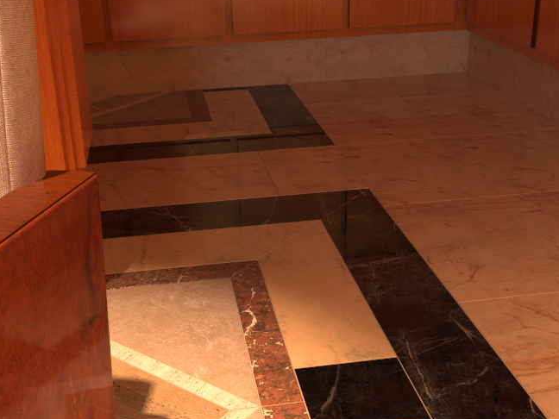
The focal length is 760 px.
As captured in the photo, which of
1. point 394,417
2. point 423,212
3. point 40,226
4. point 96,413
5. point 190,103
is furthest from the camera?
point 190,103

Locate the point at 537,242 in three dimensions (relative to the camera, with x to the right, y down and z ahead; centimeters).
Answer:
(77, 10, 233)

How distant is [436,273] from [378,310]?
27 cm

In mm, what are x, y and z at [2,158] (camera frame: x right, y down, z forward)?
(-447, -83, 1219)

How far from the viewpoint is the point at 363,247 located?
2315 millimetres

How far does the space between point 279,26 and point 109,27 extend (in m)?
0.89

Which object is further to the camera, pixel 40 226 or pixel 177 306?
pixel 177 306

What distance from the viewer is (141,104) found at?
3.87m

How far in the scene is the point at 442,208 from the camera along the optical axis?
2.58 m

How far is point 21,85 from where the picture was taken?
1.22 m

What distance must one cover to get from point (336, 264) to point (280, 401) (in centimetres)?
65

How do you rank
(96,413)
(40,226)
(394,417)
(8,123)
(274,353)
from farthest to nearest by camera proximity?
(274,353)
(394,417)
(96,413)
(8,123)
(40,226)

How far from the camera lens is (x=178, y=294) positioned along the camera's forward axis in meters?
2.07

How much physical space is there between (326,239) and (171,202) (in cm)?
62

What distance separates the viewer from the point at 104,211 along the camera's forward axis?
103 inches

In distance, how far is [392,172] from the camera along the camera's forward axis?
290 cm

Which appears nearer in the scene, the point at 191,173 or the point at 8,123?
the point at 8,123

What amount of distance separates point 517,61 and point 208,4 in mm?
1574

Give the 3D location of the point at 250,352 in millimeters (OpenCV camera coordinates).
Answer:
(-69, 337, 1816)

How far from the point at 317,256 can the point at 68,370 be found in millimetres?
1126

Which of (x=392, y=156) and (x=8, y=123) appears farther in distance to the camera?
(x=392, y=156)

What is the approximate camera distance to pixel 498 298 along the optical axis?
203 centimetres

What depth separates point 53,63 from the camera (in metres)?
1.80
